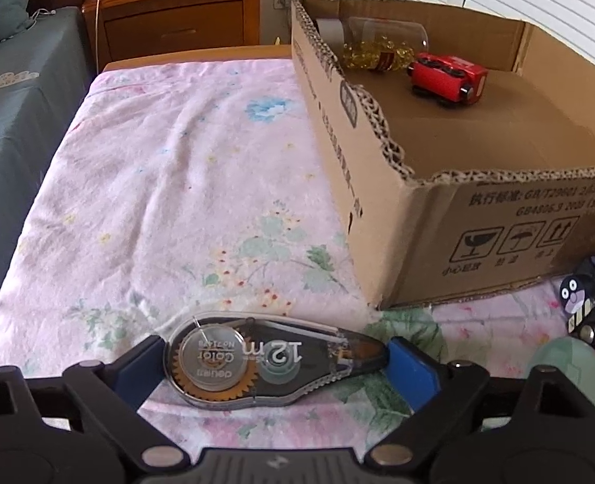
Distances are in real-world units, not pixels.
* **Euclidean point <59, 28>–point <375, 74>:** 832mm.
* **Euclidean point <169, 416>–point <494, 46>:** 414mm.
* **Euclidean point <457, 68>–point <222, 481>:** 299mm.
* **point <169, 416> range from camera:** 132mm.
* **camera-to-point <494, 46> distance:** 325mm.
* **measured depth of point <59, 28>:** 698mm.
